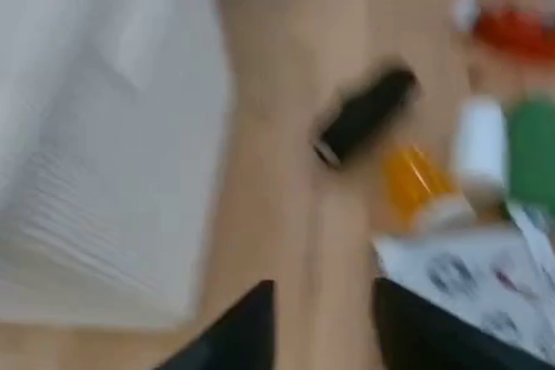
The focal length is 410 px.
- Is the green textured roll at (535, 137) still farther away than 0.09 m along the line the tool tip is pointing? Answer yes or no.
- yes
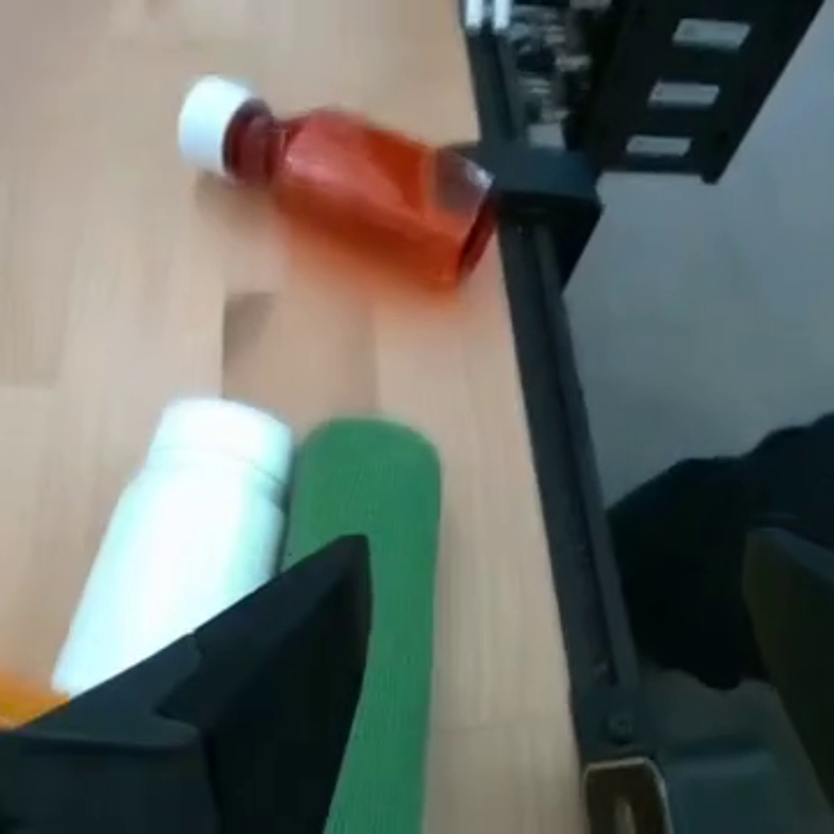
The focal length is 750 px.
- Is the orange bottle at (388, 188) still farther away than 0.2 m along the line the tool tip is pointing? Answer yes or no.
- no
